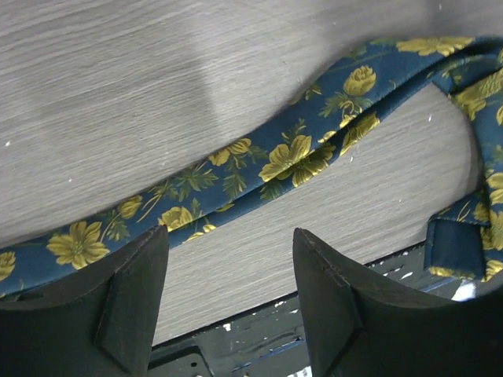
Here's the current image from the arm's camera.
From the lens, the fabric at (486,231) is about 32 cm away.
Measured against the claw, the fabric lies right.
